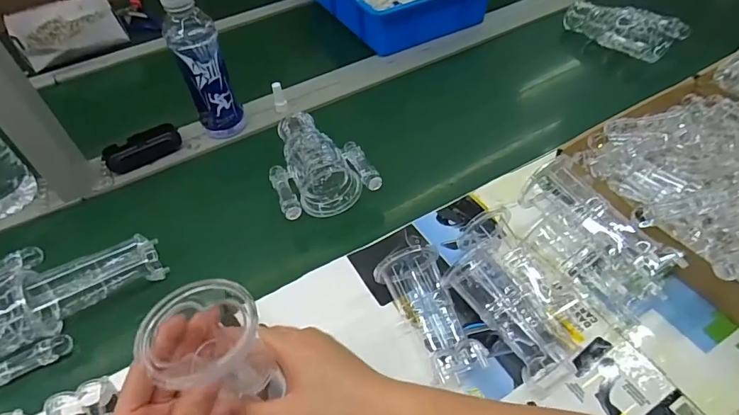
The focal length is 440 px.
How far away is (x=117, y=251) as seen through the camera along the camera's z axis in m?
0.52

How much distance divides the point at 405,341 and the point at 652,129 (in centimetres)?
42.5

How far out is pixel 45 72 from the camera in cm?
87.3

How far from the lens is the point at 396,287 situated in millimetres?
467

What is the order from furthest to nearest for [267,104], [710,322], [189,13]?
[267,104] > [189,13] > [710,322]

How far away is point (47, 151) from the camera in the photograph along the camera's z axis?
56.6 cm

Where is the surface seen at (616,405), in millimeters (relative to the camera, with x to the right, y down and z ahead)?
(224, 179, 402)

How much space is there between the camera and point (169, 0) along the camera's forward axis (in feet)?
1.86

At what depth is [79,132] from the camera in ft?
3.03

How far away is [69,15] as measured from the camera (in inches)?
38.54

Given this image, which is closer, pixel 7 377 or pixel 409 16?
pixel 7 377

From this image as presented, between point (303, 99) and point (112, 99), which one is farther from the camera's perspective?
point (112, 99)

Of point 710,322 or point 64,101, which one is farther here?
point 64,101

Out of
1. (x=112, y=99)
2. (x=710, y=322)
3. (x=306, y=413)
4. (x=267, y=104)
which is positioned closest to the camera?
(x=306, y=413)

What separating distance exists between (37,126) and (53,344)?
268 millimetres

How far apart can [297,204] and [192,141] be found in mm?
267

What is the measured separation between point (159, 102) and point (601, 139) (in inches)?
34.08

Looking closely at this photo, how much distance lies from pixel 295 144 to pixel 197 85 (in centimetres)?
17.3

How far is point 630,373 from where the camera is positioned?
418mm

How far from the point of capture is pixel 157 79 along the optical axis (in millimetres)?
956

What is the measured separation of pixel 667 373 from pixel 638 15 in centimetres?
63.1

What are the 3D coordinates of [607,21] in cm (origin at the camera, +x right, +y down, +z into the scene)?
(42.8, -33.5, 79.9)

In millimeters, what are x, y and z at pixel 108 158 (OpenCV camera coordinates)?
(-384, -72, 653)
